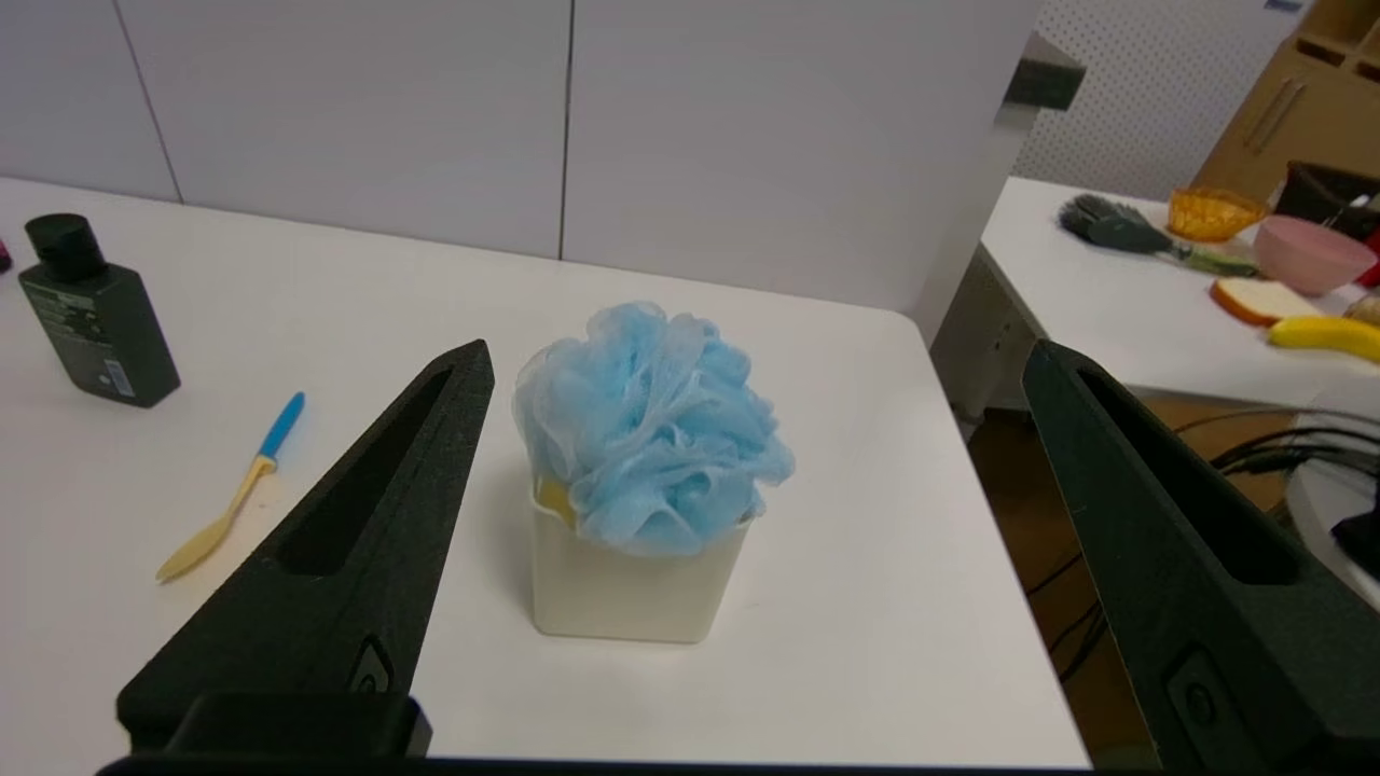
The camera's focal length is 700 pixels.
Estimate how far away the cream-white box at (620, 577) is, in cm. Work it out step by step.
True span ≈ 10.8 cm
Opposite edges: (532, 571), (725, 585)
Apparent span = sqrt((725 - 532)^2 + (585 - 571)^2) = 194 px
Depth = focal length * true span / apparent span = 700 * 10.8 / 194 = 39.0 cm
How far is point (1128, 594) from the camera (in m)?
0.087
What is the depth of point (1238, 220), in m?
1.155
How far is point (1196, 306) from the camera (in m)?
0.956
